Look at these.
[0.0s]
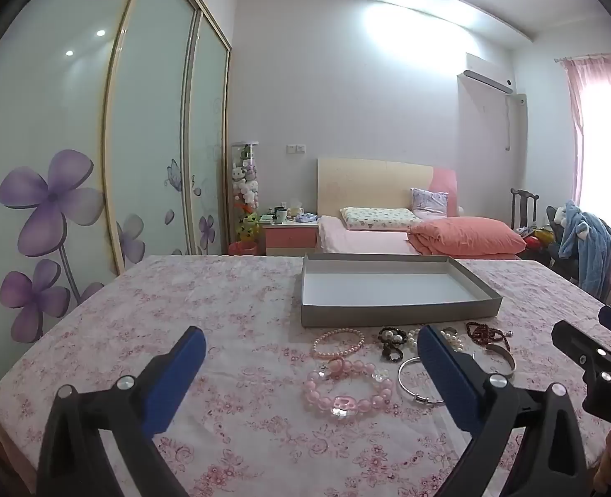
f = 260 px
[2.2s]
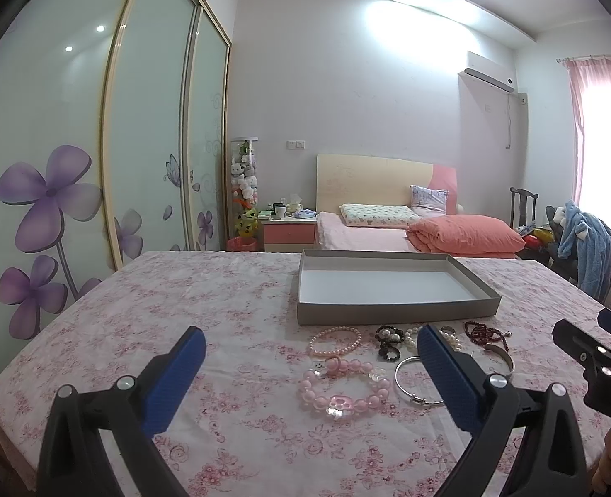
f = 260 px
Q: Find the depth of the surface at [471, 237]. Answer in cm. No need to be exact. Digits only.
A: 123
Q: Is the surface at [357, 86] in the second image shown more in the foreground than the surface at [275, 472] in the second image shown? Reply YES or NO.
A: NO
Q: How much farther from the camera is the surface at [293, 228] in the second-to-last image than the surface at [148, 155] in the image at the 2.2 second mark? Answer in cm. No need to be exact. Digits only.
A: 108
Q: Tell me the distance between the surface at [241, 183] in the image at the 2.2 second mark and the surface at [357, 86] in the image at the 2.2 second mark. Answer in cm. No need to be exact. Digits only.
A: 146
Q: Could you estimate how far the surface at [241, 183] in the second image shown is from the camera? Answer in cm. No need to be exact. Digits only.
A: 217
